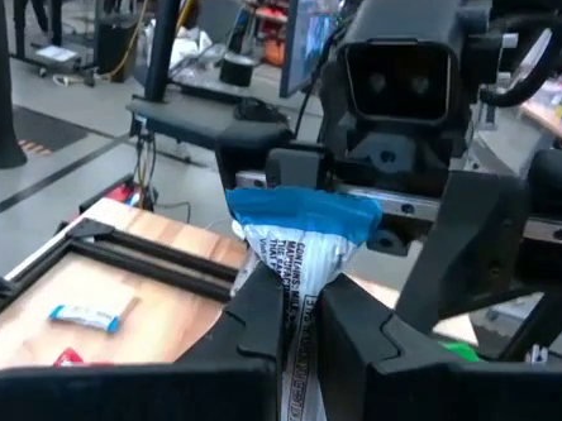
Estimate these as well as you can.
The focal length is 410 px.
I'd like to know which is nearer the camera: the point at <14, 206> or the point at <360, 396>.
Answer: the point at <360, 396>
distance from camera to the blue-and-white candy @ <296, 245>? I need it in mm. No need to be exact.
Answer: approx. 87 mm
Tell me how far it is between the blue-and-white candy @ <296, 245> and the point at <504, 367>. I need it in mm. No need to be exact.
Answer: approx. 52 mm
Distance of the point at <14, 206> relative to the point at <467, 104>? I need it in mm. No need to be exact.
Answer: approx. 2412 mm
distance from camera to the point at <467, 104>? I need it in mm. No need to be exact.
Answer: approx. 182 mm
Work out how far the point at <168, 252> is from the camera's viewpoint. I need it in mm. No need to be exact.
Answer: approx. 715 mm
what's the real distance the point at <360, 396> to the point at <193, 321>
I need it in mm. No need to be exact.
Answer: approx. 576 mm
